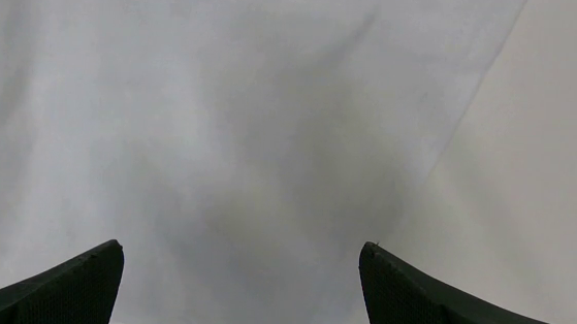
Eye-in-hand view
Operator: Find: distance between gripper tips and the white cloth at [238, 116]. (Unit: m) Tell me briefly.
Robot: Around 0.065 m to the white cloth.
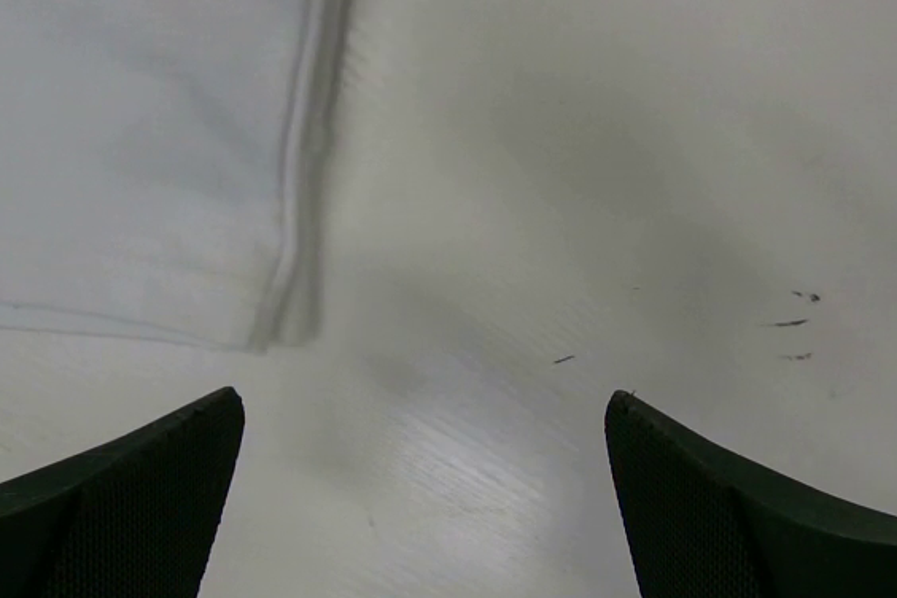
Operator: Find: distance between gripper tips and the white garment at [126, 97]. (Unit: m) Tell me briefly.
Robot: Around 0.130 m to the white garment at [126, 97].
